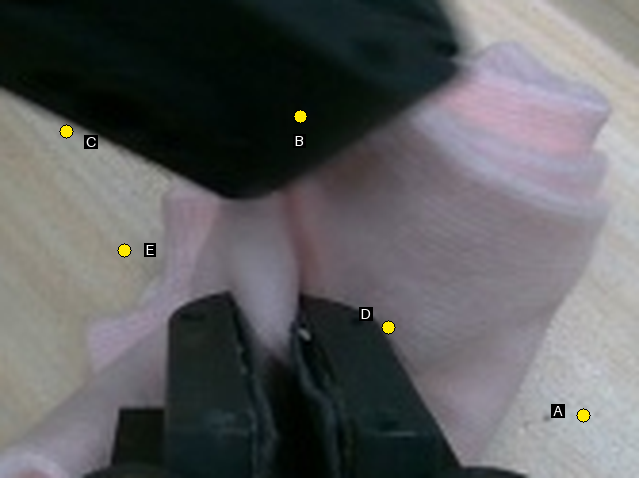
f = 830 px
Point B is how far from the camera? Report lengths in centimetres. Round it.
7
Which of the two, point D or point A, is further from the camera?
point A
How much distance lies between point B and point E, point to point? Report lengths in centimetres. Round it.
8
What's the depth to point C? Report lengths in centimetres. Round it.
15
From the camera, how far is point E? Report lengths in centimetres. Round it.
14
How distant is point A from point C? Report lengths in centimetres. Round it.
10
